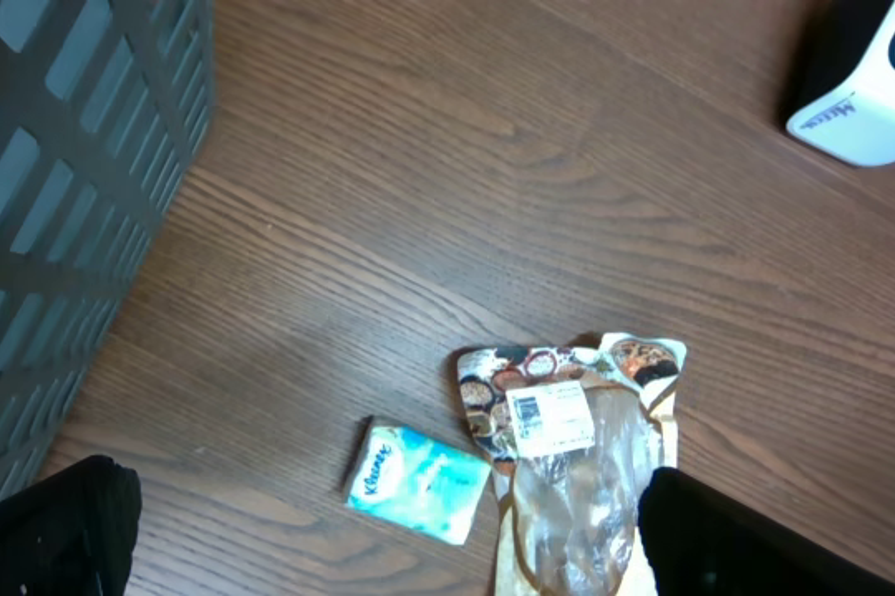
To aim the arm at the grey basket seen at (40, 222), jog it 0.101 meters to the left and 0.023 meters up.
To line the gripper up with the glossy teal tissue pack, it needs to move 0.020 meters to the right.
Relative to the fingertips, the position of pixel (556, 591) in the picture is lower.
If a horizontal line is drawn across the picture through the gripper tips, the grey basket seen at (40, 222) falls above it.
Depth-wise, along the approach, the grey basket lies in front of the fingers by 0.081 meters.
